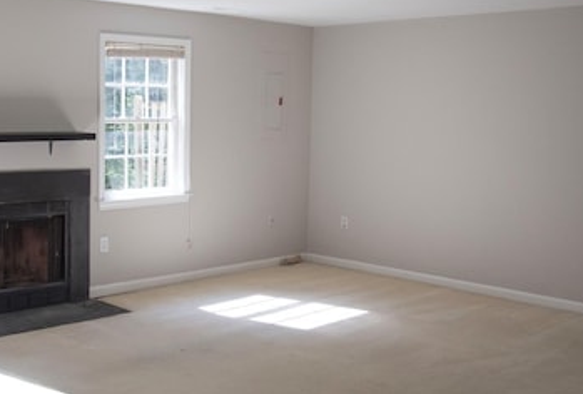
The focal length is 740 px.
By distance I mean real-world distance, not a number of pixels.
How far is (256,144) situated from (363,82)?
1.19 meters

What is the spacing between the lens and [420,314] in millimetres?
5789

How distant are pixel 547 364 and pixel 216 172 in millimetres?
3306

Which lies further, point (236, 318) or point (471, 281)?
point (471, 281)

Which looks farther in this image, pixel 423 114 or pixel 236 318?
pixel 423 114

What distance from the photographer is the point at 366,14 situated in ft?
21.1

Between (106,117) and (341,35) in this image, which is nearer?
(106,117)

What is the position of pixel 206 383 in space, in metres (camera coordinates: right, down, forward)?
(-0.49, 1.05, 4.22)

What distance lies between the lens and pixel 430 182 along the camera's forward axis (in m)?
6.80

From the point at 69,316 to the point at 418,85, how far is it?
12.0 ft

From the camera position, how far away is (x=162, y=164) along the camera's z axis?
6472 mm

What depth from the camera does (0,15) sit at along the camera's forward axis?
519 centimetres

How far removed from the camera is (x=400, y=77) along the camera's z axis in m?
6.88

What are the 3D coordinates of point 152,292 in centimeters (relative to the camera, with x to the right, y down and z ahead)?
(-117, 80, 617)

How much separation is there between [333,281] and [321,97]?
1911mm

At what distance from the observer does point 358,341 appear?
5.07 m

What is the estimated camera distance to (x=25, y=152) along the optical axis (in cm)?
542

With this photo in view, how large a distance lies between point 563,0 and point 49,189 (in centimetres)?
411

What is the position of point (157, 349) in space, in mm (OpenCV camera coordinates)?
(-859, 976, 4739)

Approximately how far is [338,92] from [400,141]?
85 cm

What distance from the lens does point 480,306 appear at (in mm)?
6108
